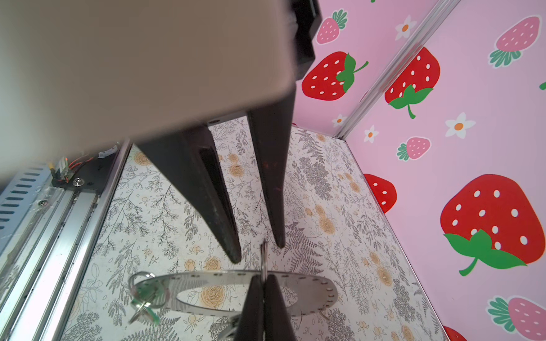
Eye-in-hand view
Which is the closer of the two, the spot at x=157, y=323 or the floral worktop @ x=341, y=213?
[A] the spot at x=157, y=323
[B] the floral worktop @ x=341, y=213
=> A
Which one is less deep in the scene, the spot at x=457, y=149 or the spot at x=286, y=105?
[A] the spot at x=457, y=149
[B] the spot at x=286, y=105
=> B
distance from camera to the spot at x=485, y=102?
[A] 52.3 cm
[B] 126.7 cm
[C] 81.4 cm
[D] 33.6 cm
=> A
